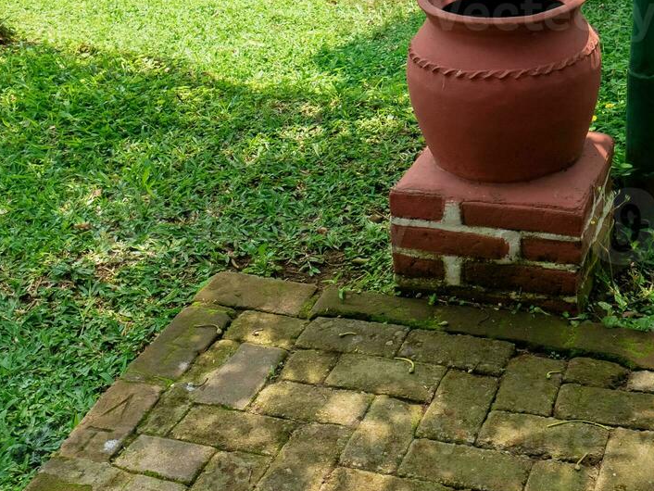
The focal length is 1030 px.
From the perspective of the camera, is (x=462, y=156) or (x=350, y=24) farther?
(x=350, y=24)

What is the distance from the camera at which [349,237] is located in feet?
13.8

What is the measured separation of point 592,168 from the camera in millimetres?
3517

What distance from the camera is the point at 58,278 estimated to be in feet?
13.9

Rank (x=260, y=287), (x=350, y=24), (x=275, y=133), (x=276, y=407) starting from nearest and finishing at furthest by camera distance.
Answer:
(x=276, y=407), (x=260, y=287), (x=275, y=133), (x=350, y=24)

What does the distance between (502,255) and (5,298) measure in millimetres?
1989

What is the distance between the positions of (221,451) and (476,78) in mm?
1394

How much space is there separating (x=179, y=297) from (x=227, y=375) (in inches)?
26.5

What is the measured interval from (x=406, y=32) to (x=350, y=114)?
3.95ft

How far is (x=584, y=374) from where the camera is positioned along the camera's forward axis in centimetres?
321

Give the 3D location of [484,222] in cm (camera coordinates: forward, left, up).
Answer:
(344, -53, 8)

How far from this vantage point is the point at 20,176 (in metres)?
5.01

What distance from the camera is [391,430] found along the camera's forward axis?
10.1 feet

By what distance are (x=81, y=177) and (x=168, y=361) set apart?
5.69 ft

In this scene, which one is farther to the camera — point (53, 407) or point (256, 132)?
point (256, 132)

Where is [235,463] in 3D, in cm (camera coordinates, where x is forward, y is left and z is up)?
(302, 27, -64)

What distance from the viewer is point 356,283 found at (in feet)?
12.8

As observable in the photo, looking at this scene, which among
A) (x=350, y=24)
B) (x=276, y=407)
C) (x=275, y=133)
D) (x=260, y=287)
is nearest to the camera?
(x=276, y=407)

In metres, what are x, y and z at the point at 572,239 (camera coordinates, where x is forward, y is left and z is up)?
(3.33, -0.80, 0.02)

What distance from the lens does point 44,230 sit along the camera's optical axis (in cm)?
455

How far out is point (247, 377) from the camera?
3.39 metres

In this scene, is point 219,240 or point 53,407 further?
point 219,240

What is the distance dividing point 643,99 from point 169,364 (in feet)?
6.45
